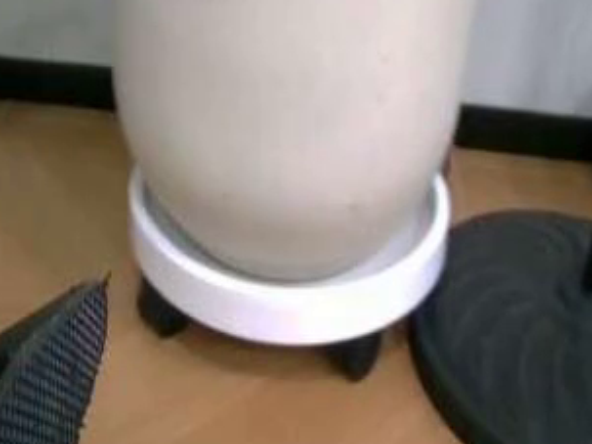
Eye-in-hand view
Prompt: Camera distance of the spot at <176, 102>?
Response: About 0.586 meters

Prompt: Please tell me the depth of the spot at <442, 355> as seen from the camera.
Response: About 0.686 meters

Prompt: Less than 0.4 meters between the lens and the spot at <211, 300>?
Response: No

Prompt: Find out if the spot at <553, 407> is farther than 1 meter from the camera
Response: No

Prompt: Given 0.9 meters, is the spot at <340, 204> nearer the camera than that?
Response: Yes

